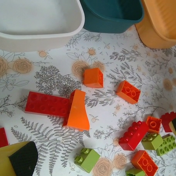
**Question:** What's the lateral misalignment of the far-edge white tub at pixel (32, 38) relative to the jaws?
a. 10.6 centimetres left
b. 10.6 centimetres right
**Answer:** a.

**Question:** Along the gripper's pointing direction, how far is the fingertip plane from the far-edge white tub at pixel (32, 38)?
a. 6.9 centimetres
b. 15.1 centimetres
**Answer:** b.

